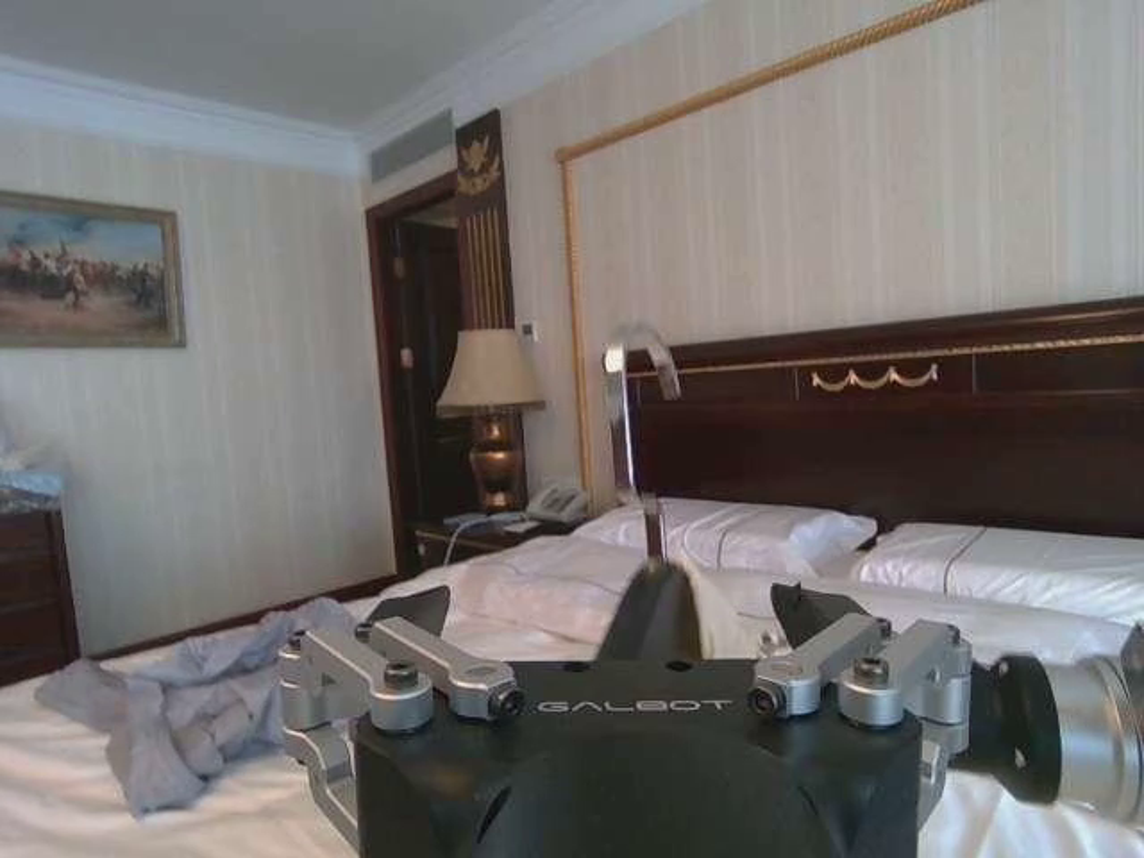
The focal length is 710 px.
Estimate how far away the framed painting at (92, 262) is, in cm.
297.9
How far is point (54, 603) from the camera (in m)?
2.473
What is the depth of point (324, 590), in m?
3.672
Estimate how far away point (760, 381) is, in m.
2.181
